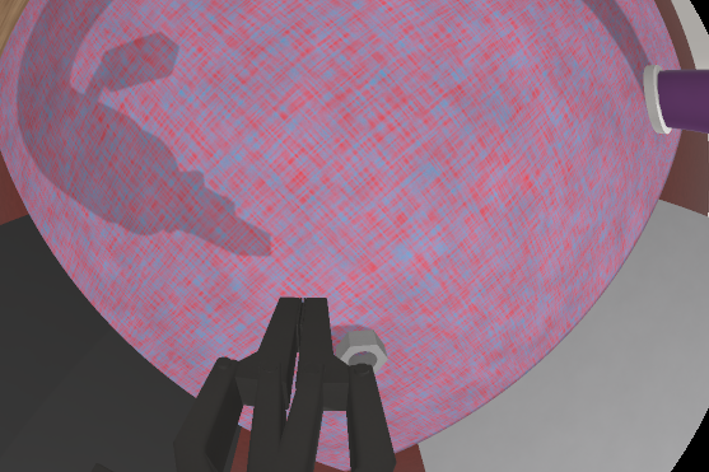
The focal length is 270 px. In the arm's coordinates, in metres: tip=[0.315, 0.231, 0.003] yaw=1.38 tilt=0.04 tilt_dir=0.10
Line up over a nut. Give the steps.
Nut: at (359, 344)
Where the gripper would land: (308, 268)
Error right in the image ≈ 0.034 m
Error up in the image ≈ -0.051 m
Image right, in the arm's axes = (cos(yaw), sin(yaw)) = (cos(1.38), sin(1.38)) = (0.190, 0.982)
Image up, in the arm's axes = (-sin(yaw), cos(yaw)) = (-0.982, 0.190)
Move = error right × image right + error up × image up = 0.034 × (0.190, 0.982) + (-0.051) × (-0.982, 0.190) = (0.057, 0.024) m
New position = tip + move = (0.315, 0.231) + (0.057, 0.024) = (0.372, 0.255) m
Distance to move = √(0.057² + 0.024²) = 0.062 m
Lined up before the move (within 0.02 m)? 0.062 ≥ 0.02, so no
